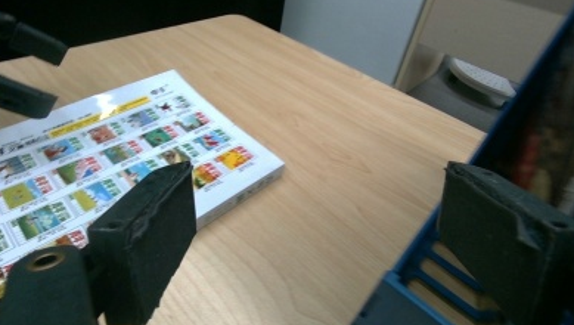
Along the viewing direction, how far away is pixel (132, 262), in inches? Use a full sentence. Along the camera's viewing axis, pixel (132, 262) is 2.4 inches out.
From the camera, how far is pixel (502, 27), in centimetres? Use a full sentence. The distance between the lens and pixel (502, 27) is 120.4 centimetres.
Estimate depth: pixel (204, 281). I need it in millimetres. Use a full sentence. From the viewpoint of this photo, pixel (204, 281) is 225 millimetres away.
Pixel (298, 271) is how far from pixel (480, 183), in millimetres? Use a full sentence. The segment joining pixel (480, 183) and pixel (298, 271) has a length of 183 millimetres.
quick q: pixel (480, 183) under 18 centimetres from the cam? Yes.
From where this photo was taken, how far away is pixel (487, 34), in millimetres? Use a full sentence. Pixel (487, 34) lies at roughly 1248 millimetres from the camera.
